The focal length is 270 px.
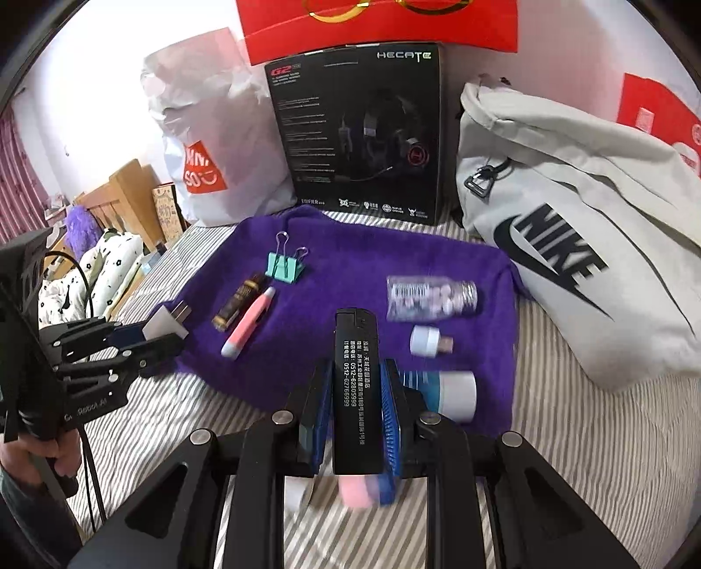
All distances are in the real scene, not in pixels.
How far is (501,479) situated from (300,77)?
367mm

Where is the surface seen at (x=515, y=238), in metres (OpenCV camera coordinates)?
(0.151, -0.057, 0.220)

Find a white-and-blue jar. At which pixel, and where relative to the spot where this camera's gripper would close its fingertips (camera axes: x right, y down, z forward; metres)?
(454,390), offset (0.064, 0.024, 0.034)

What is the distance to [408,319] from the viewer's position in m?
0.233

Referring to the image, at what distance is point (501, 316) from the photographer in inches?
7.98

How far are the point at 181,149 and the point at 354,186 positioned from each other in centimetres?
27.3

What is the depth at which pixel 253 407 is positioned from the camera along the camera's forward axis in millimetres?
210

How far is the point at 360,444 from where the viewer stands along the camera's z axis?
0.323ft

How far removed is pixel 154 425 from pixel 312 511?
0.608 ft

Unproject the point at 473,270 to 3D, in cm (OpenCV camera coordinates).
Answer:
(11.6, -2.7, 24.9)

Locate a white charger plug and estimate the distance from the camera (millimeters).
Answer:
(164, 322), 177 millimeters

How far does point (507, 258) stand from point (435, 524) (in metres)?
0.242

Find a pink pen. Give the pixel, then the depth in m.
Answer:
[250,326], 0.250 m

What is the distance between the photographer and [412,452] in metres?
0.069

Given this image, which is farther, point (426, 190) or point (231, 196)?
point (231, 196)

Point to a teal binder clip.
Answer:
(285,265)

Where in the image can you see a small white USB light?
(427, 342)

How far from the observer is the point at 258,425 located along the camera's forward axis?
0.236 ft

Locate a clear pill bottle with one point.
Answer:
(432, 298)

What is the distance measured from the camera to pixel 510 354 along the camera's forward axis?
0.576 ft

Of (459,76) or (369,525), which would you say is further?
(459,76)

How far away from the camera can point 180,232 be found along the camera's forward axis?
674 millimetres

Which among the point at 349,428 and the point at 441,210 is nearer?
the point at 349,428
